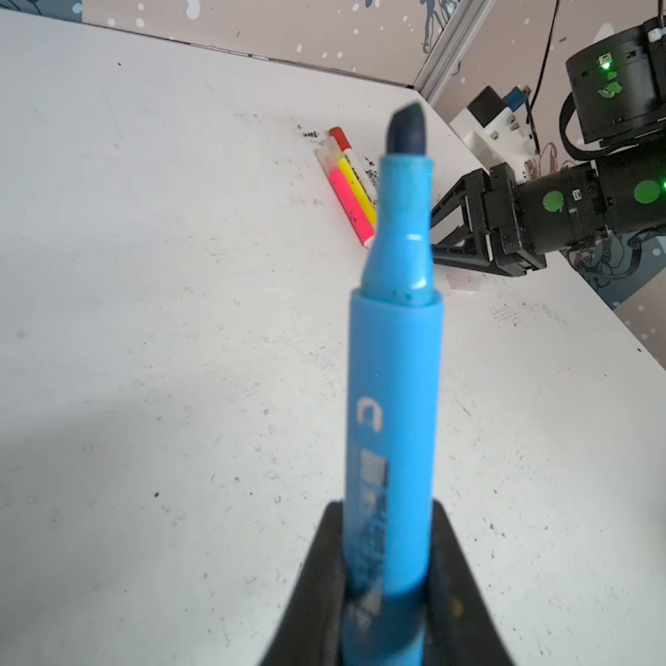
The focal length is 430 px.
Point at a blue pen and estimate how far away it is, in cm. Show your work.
Location: (398, 302)
Edge pixels: (348, 383), (437, 386)
Size in the image = √((437 − 348)² + (386 − 383)²) = 89 px
Real size ≈ 1.3 cm
Depth = focal length × real size ÷ size in the image = 430 × 1.3 ÷ 89 = 6.3 cm
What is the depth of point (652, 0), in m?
0.582
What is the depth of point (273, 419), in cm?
26.8
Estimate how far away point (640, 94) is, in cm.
27.9
